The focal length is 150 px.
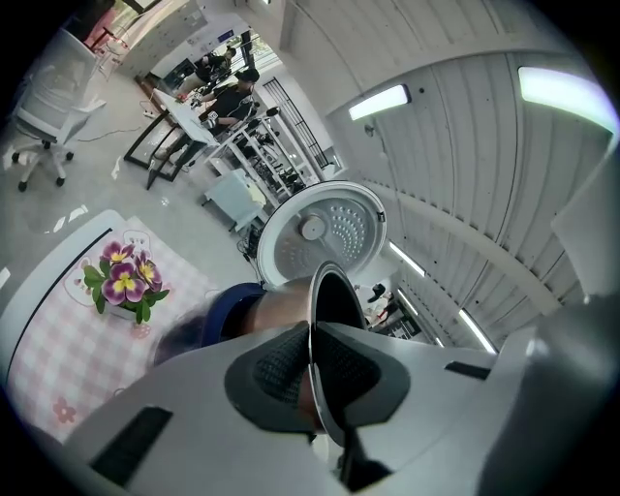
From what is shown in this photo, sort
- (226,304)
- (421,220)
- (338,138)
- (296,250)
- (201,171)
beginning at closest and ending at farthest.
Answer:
1. (226,304)
2. (296,250)
3. (201,171)
4. (421,220)
5. (338,138)

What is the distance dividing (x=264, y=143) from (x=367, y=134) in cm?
213.0

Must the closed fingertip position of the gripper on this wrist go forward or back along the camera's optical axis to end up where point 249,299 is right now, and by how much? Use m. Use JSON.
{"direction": "forward", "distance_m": 0.116}

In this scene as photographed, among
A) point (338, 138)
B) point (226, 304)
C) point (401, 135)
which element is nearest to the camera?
point (226, 304)

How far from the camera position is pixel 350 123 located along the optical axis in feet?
7.771

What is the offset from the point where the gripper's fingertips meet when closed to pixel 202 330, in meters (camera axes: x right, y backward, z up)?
(-0.125, -0.021, -0.034)

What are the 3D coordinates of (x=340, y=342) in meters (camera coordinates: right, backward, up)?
(0.019, -0.078, -0.054)

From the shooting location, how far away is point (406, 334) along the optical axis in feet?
13.189

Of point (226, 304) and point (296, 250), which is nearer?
point (226, 304)

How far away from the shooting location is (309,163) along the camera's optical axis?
10.490 ft

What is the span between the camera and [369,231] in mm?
298

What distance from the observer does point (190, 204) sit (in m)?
1.491

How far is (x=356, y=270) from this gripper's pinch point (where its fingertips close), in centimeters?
27.6

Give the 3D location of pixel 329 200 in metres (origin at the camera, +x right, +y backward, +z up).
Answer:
(0.034, -0.227, 0.083)

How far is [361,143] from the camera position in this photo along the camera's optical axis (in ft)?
8.435

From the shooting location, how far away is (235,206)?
1.840m

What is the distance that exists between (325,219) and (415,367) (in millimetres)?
230

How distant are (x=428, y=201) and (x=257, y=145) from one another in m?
3.371

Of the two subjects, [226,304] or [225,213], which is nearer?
[226,304]

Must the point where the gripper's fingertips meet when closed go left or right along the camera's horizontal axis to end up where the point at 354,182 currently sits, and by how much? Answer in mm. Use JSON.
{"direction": "right", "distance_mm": 63}

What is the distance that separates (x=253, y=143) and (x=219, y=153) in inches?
29.91

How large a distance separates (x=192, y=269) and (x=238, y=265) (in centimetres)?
159.8

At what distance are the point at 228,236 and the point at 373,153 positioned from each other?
3043mm

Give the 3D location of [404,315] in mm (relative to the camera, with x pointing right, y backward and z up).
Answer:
(3290, -4301, -2189)

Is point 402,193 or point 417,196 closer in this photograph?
point 417,196

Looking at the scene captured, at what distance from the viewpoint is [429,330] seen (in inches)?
140.57

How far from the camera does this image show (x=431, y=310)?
3.573 metres
